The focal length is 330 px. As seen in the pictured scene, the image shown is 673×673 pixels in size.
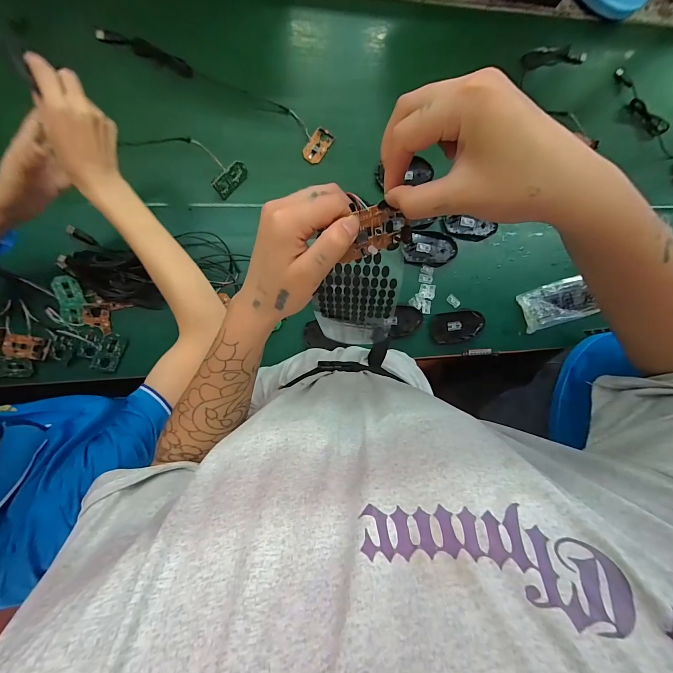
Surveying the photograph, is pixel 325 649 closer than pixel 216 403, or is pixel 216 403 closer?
pixel 325 649

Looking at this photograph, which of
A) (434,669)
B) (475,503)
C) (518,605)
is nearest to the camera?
(434,669)

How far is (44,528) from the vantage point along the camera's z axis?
32.1 centimetres

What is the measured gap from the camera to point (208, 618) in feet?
0.49

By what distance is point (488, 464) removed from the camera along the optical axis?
0.21m

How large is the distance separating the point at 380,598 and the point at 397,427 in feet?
0.36

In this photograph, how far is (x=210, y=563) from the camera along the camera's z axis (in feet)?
0.56

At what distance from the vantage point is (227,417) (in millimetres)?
320

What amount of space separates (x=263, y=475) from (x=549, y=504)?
0.17 meters

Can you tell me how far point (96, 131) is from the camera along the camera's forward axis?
0.37 m

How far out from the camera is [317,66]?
649 millimetres

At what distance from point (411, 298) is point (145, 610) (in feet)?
1.93

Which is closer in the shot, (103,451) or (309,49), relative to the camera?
(103,451)

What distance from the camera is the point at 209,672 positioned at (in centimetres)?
13.3

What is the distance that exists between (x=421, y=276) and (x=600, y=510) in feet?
1.67

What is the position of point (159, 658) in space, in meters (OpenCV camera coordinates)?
(-0.078, 0.141, 0.143)

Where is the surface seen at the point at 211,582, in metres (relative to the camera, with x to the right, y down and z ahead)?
(-0.062, 0.122, 0.161)

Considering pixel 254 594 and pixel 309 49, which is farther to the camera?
pixel 309 49

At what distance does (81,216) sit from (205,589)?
2.113 feet

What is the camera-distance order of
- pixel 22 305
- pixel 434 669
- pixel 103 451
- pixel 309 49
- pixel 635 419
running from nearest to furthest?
pixel 434 669 < pixel 635 419 < pixel 103 451 < pixel 22 305 < pixel 309 49

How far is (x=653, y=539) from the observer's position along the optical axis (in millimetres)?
176

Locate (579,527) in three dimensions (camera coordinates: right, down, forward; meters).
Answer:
(0.129, 0.101, 0.172)

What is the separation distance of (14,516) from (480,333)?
73.8 cm
